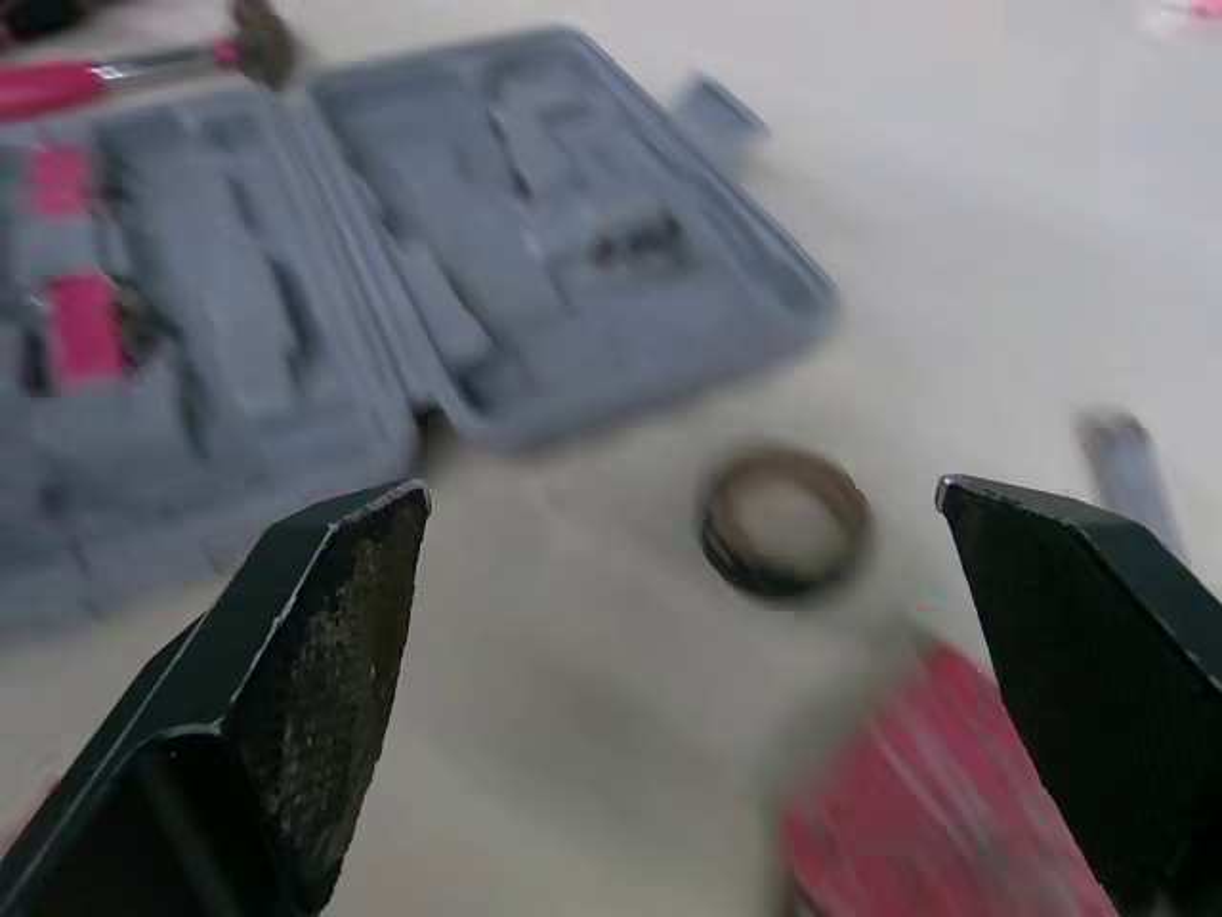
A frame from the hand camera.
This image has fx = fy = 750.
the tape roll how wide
Roughly 46 millimetres
